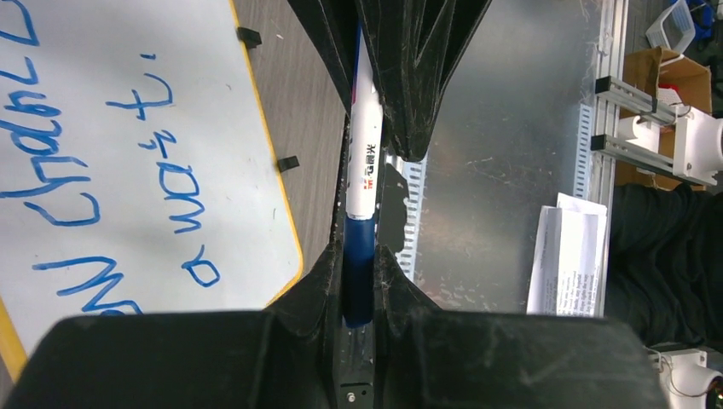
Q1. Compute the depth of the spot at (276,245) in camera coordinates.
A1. Roughly 383 millimetres.

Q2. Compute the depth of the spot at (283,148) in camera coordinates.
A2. Roughly 439 millimetres.

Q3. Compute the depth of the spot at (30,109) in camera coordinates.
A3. Roughly 182 millimetres.

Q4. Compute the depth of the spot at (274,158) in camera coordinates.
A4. Roughly 408 millimetres.

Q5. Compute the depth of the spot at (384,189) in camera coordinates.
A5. Roughly 498 millimetres.

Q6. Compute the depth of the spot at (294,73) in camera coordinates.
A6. Roughly 444 millimetres.

